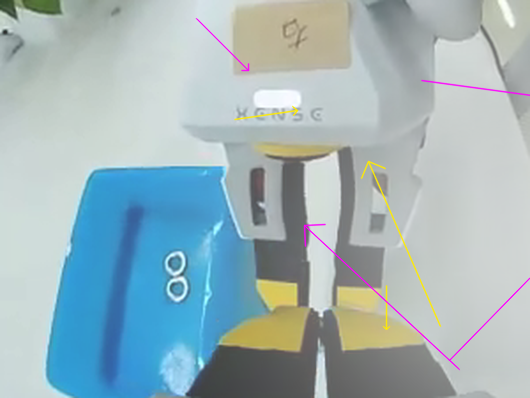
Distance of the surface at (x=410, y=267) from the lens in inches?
about 9.2 inches
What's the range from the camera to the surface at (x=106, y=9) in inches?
about 19.5 inches
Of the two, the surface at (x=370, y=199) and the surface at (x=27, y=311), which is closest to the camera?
the surface at (x=370, y=199)
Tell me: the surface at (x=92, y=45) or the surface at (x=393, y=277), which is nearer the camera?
the surface at (x=393, y=277)
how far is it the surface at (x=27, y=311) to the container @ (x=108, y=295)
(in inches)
about 4.3 inches
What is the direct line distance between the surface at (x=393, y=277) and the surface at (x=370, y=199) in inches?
about 4.2 inches
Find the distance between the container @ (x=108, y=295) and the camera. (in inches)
about 10.6 inches
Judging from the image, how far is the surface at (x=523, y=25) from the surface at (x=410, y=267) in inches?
about 61.8 inches
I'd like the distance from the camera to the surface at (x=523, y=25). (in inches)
about 46.4 inches
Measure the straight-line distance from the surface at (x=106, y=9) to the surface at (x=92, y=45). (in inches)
about 3.6 inches
